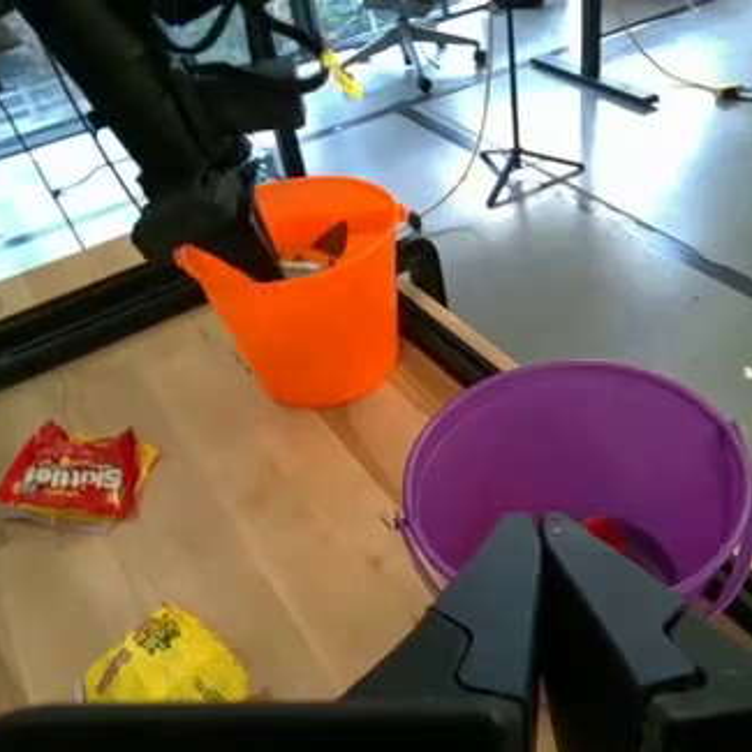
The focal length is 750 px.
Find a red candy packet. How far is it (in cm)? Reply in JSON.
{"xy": [75, 477], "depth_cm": 48.1}
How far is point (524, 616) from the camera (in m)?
0.07
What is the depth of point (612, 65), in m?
3.41
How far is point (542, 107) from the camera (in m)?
3.14
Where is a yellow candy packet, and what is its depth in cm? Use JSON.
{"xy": [172, 667], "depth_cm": 37.5}
